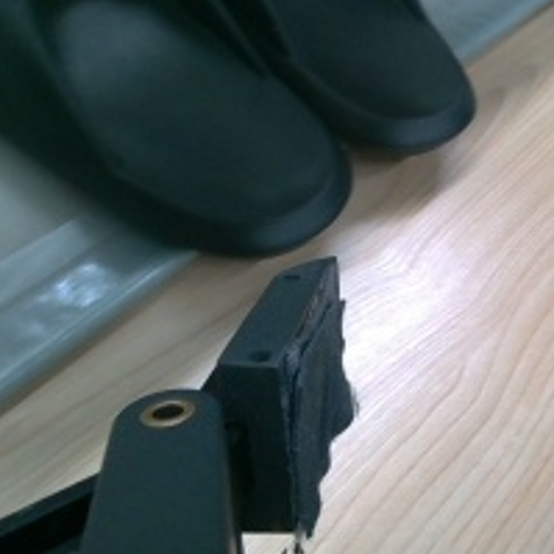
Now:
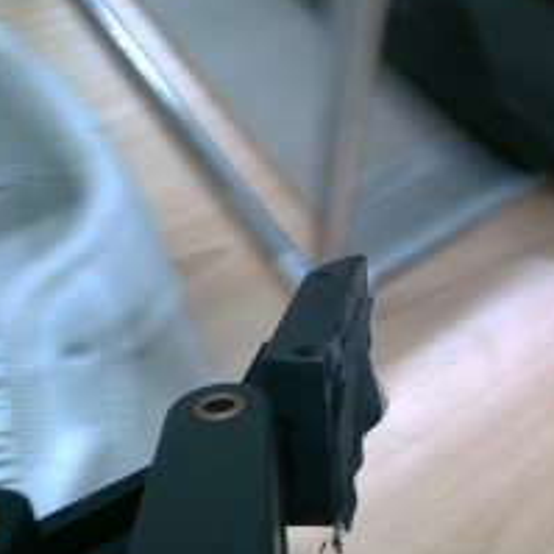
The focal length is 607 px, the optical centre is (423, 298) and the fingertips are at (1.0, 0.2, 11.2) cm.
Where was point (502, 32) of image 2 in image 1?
[122, 92]
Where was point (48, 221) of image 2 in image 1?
out of view
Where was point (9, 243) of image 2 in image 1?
out of view
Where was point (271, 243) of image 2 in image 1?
out of view
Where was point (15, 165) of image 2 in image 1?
out of view
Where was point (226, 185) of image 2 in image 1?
out of view
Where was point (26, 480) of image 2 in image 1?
out of view
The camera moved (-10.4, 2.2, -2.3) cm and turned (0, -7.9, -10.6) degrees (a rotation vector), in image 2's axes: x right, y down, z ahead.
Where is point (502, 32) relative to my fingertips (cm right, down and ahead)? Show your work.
In image 1: (122, 92)
Lens distortion: small
Without the rotation = (122, 92) rotated by (0, 7.9, 10.6) degrees = (260, 61)
Parallax in x = 260 - 502 = -242 px
Pixels from centre = 260 - 423 = -163 px
Depth = (focal length × move right - pixels from centre × move ahead) / parallax = (607 × (-10.4) - (-163) × (-2.3)) / (-242) = (-6312.8 - 374.9) / (-242) = -6687.7 / (-242) = 27.6 cm
Right of the camera = (x - centre x) × depth / focal length = (502 - 423) × 27.6 / 607 = 3.6 cm
Down from the camera = (y - centre y) × depth / focal length = (32 - 298) × 27.6 / 607 = -12.1 cm
Offset = (right, down, depth) - fingertips = (3.6, -12.1, 27.6) - (1.0, 0.2, 11.2) = (2.6, -12.3, 16.4) cm
Between the fingers? no
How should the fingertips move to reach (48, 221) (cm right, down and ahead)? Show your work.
In image 1: out of view, so can't triangulate
Estimated depth ≈ 20.8 cm
Right of the camera ≈ -13.0 cm
Down from the camera ≈ -2.7 cm
Offset = (right, down, depth) - fingertips = (-13.0, -2.7, 20.8) - (1.0, 0.2, 11.2) = (-14.0, -2.9, 9.6) cm
Between the fingers? no
